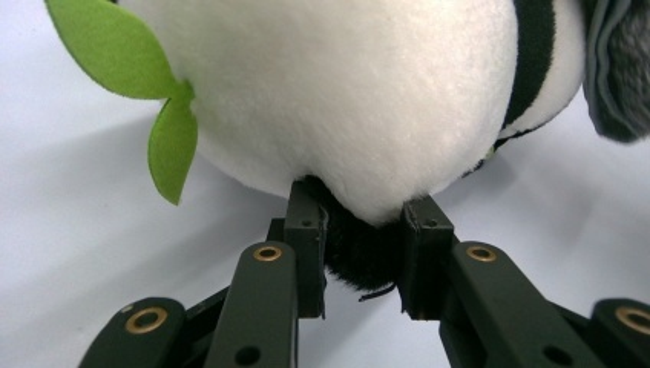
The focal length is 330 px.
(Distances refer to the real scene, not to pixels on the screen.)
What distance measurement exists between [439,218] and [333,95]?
0.04 m

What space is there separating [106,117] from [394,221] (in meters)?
0.15

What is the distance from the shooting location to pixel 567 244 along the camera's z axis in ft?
0.76

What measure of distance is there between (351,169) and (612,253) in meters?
0.26

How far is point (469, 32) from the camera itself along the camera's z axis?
10.0 cm

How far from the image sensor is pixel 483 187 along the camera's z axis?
231 mm

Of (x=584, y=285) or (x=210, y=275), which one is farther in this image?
(x=584, y=285)

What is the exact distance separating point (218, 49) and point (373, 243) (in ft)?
0.23

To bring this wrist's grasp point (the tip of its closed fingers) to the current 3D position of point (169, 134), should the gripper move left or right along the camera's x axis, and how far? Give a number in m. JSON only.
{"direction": "left", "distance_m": 0.053}

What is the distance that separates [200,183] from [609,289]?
26.8cm

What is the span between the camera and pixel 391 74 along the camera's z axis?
9.4cm

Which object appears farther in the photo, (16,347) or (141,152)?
(141,152)

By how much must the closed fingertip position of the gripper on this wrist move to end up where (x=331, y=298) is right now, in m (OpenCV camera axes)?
(-0.007, 0.046, 0.040)

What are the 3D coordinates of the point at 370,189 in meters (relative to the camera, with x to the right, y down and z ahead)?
(0.012, 0.002, 0.087)

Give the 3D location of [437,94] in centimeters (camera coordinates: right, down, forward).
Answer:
(3.4, -2.7, 10.0)

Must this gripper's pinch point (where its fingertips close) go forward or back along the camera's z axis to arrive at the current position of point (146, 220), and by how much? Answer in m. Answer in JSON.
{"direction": "forward", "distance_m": 0.030}

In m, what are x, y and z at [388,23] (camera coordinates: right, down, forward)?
(0.018, -0.044, 0.091)

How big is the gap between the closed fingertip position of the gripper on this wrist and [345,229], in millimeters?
22

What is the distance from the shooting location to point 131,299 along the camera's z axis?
126mm

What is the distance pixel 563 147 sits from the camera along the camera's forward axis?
0.975 feet

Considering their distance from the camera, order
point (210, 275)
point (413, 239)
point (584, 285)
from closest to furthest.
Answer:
point (413, 239), point (210, 275), point (584, 285)

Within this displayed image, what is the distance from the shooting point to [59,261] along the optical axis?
0.12 metres

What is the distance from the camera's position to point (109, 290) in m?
0.12

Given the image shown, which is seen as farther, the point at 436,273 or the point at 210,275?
the point at 210,275

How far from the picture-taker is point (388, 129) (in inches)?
3.41

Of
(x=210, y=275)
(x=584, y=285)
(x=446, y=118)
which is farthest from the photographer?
(x=584, y=285)

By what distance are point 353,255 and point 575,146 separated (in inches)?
12.51
